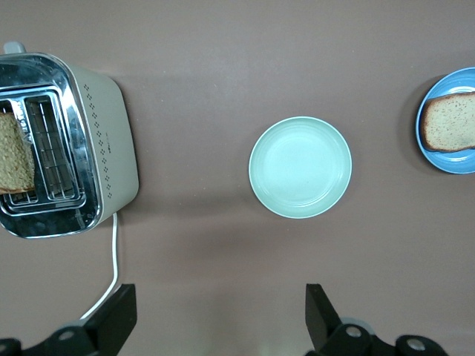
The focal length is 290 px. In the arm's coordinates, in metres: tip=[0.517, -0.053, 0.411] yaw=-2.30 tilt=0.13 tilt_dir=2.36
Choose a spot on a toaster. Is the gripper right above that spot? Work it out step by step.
Toaster: at (68, 107)
Where the gripper would land: (236, 167)
Offset right in the image ≈ -0.214 m
Offset up in the image ≈ 0.116 m
Image right, in the arm's axes = (cos(yaw), sin(yaw)) = (cos(-2.30), sin(-2.30)) = (-0.666, -0.746)
Image up, in the arm's axes = (-sin(yaw), cos(yaw)) = (0.746, -0.666)
Move = offset right * image right + offset up * image up = -0.214 * (-0.666, -0.746) + 0.116 * (0.746, -0.666) = (0.229, 0.082) m
Goal = tip + move = (0.517, -0.053) + (0.229, 0.082) = (0.746, 0.029) m
Length of the move = sqrt(0.229^2 + 0.082^2) = 0.243 m
Lined up (within 0.02 m)? 0.243 >= 0.02, so no
